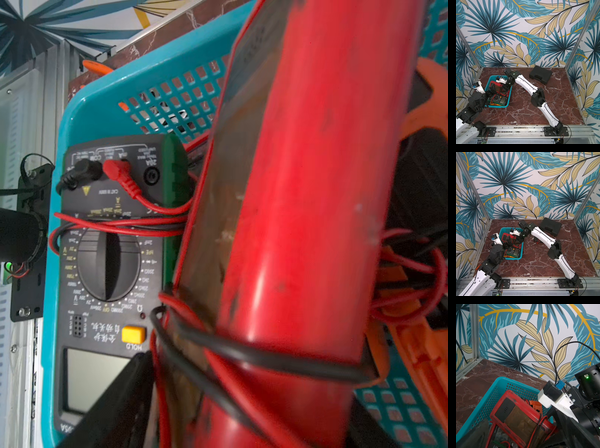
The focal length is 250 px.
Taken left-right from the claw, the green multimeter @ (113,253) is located 2.5 inches to the left.
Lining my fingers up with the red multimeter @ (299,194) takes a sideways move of 0.6 inches to the right.
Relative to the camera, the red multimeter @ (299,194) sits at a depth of 2.0 inches.
